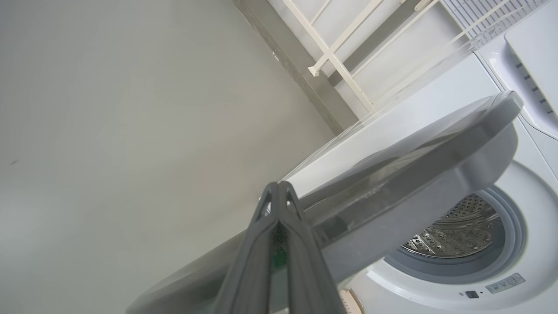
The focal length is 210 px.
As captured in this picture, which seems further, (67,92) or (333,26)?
(333,26)

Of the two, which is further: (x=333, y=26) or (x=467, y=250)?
(x=333, y=26)

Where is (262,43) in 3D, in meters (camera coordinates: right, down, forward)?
(-0.089, -0.672, 1.161)

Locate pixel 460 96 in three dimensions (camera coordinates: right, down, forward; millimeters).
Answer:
(249, -94, 281)

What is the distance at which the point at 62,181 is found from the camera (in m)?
0.487

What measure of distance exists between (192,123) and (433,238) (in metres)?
0.818

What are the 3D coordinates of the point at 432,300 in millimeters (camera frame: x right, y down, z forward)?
(420, 371, 556)

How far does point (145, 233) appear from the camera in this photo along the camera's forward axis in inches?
22.04

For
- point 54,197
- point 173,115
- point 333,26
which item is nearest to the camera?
point 54,197

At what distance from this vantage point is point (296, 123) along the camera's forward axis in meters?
1.098

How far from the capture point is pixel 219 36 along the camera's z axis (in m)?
0.975

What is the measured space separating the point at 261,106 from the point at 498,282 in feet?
3.122

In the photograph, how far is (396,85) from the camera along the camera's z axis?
108.7 centimetres

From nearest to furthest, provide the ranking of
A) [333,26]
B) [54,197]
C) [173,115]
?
[54,197], [173,115], [333,26]

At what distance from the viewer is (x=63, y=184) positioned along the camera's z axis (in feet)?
1.594

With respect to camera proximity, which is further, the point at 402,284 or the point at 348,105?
the point at 348,105

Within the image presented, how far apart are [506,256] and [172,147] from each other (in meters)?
0.892

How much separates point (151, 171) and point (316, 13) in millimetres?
1050

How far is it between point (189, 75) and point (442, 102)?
0.812m

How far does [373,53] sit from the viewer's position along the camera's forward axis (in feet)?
3.485

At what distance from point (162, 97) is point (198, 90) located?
0.456 feet

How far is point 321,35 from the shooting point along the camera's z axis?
3.598 ft

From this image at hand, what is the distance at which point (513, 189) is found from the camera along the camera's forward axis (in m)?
0.356
